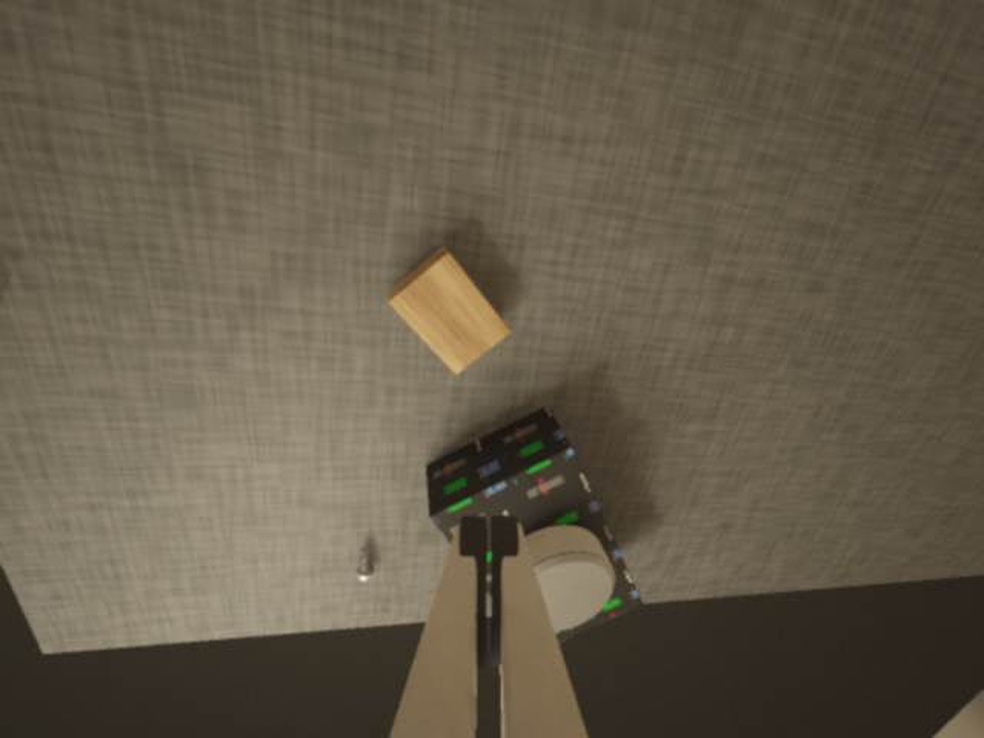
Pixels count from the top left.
**Question:** What's the range from the camera to the can at (571, 572)? Answer in inches. No need to be exact.
**Answer:** 12 inches

**Question:** The bolt at (365, 565): does the gripper go up or down in its camera picture to point straight at it?
**Answer:** down

**Question:** How should I move — left/right, up/down — so the gripper aims at the can at (571, 572)? Answer in inches. No need to be exact.
**Answer:** right 2 inches, down 6 inches

**Question:** what sideways move puts the gripper in line with the block at (448, 311)? Answer in inches. No need to be exact.
**Answer:** left 1 inch

**Question:** how far is the box at (529, 489) off the gripper centerline, left or right? Answer in inches. No need to be exact.
**Answer:** right 1 inch

